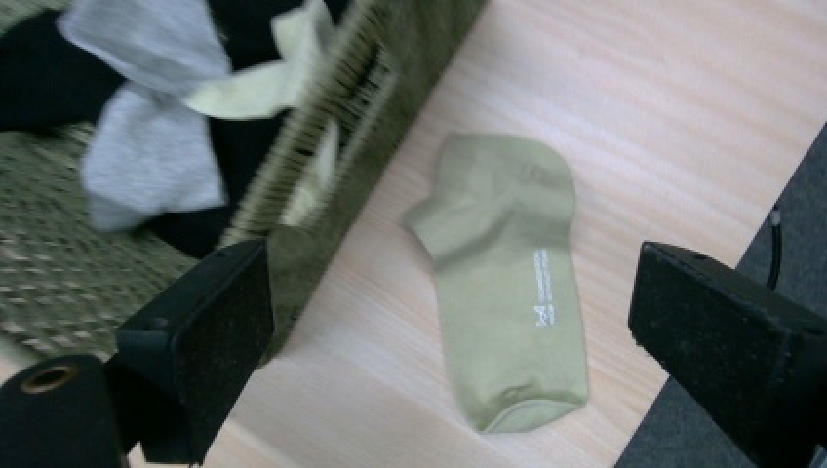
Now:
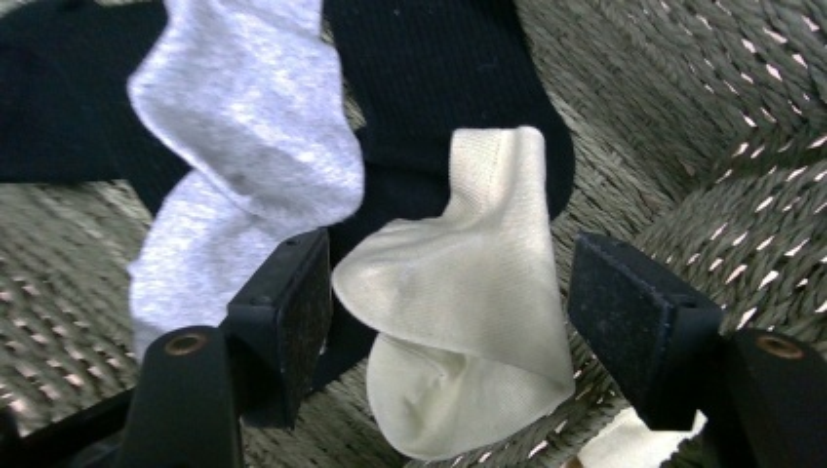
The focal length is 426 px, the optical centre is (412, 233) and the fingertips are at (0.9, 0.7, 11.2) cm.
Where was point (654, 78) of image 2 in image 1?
out of view
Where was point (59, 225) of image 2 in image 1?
[49, 166]
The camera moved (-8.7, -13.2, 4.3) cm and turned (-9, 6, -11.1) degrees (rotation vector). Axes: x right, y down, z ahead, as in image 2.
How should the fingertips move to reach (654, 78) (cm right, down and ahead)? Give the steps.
Match in image 1: out of view, so can't triangulate
Depth ≈ 17.2 cm
Right of the camera = (x − centre x) × depth ÷ focal length = (654 − 412) × 17.2 ÷ 426 = 9.8 cm
Down from the camera = (y − centre y) × depth ÷ focal length = (78 − 233) × 17.2 ÷ 426 = -6.3 cm
Offset = (right, down, depth) − fingertips = (9.8, -6.3, 17.2) − (0.9, 0.7, 11.2) = (8.9, -7.0, 6.0) cm
Between the fingers? no
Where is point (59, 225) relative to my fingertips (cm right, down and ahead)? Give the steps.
Match in image 1: (49, 166)
Lens distortion: small
Without the rotation = (49, 166) rotated by (9, -6, 11.1) degrees = (-29, -2)
Shift in y = -2 − 225 = -227 px
Pixels from centre = -2 − 233 = -235 px
Depth = (focal length × move down − pixels from centre × move ahead) ÷ shift = (426 × (-13.2) − (-235) × 4.3) ÷ (-227) = (-5623.2 − (-1010.5)) ÷ (-227) = -4612.7 ÷ (-227) = 20.3 cm
Right of the camera ≈ -17.0 cm
Down from the camera ≈ -0.4 cm
Offset = (right, down, depth) − fingertips = (-17.0, -0.4, 20.3) − (0.9, 0.7, 11.2) = (-17.9, -1.1, 9.1) cm
Between the fingers? no
